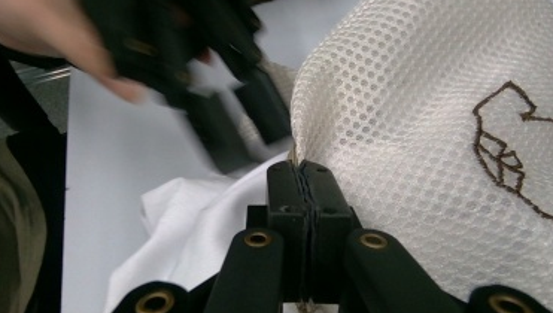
Question: How far is the point at (x=303, y=79) away from the point at (x=90, y=45) (inches)?
Answer: 4.1

Question: How far is the point at (x=222, y=70) away from the point at (x=512, y=42) (inches)?
Answer: 8.6

Question: How far is the point at (x=280, y=12) away from the point at (x=63, y=18) (inches)?
Answer: 9.0

Question: How much deeper does the point at (x=512, y=42) sit in the image than the point at (x=63, y=18) (inches)?
Answer: 1.5

Question: How far off is the point at (x=374, y=264) from whoever took this picture (inches)?
Answer: 2.5

Question: Seen from the camera, which is farther off, the point at (x=90, y=45) or the point at (x=222, y=70)?
Answer: point at (x=222, y=70)

Question: Could you estimate how far the point at (x=280, y=12) is from the camera (inches)?
Answer: 13.2

Question: Depth of the point at (x=303, y=79) from the viewer (inches)?
Answer: 5.7

